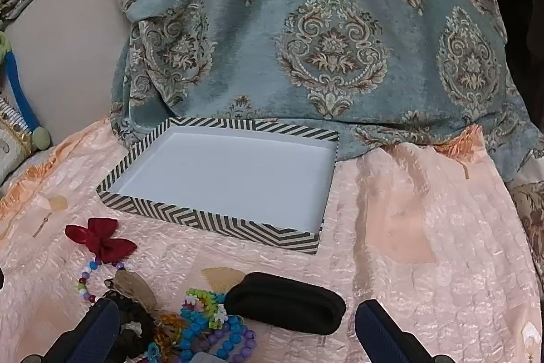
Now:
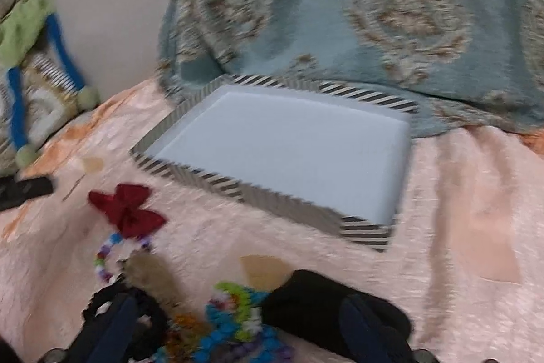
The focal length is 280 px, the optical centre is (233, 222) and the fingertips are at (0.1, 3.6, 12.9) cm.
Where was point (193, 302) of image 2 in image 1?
[169, 308]
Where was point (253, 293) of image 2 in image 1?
[216, 295]
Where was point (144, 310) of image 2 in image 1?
[132, 316]
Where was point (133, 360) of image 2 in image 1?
[128, 358]
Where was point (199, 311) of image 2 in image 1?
[176, 313]
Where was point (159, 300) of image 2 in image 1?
[145, 306]
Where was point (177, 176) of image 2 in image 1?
[139, 210]
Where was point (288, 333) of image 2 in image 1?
[248, 319]
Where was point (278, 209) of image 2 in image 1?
[227, 230]
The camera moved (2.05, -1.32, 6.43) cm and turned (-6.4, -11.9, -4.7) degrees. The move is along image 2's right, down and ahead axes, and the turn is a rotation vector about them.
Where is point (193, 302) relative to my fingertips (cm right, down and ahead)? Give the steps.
Match in image 1: (169, 308)
Lens distortion: too large to triangulate
Estimated depth ≈ 23.0 cm
Right of the camera ≈ -3.3 cm
Down from the camera ≈ 6.8 cm
From the fingertips = (right, down, depth) - fingertips = (-3.3, 6.8, 23.0) - (0.1, 3.6, 12.9) = (-3.4, 3.2, 10.1) cm
Between the fingers? no
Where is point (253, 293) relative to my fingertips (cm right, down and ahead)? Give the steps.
Match in image 1: (216, 295)
Lens distortion: small
Corrected for the turn = (216, 295) rotated by (6.4, 11.9, 4.7) degrees = (270, 264)
Disparity in y = 264 - 293 = -29 px
Pixels from centre = 264 - 222 = 42 px
Depth = (focal length * move down - pixels from centre * move ahead) / disparity = (280 * (-1.32) - 42 * 6.43) / (-29) = (-369.6 - 270.06) / (-29) = -639.66 / (-29) = 22.1 cm
Right of the camera = (x - centre x) * depth / focal length = (253 - 233) * 22.1 / 280 = 1.6 cm
Down from the camera = (y - centre y) * depth / focal length = (293 - 222) * 22.1 / 280 = 5.6 cm
From the fingertips = (right, down, depth) - fingertips = (1.6, 5.6, 22.1) - (0.1, 3.6, 12.9) = (1.5, 2.0, 9.2) cm
Between the fingers? no
